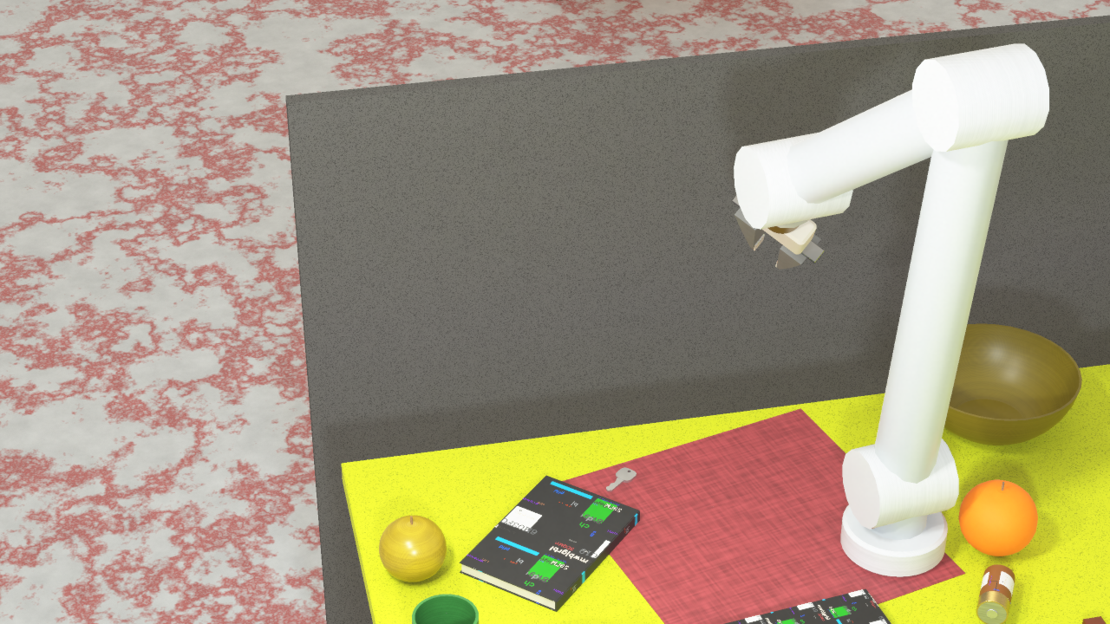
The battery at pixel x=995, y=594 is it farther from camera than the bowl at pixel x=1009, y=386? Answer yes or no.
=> No
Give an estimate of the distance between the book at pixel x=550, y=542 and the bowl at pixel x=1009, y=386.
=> 0.62 metres
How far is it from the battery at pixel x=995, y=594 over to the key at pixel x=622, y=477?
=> 0.45 metres
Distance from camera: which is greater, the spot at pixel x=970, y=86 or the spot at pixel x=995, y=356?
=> The spot at pixel x=995, y=356
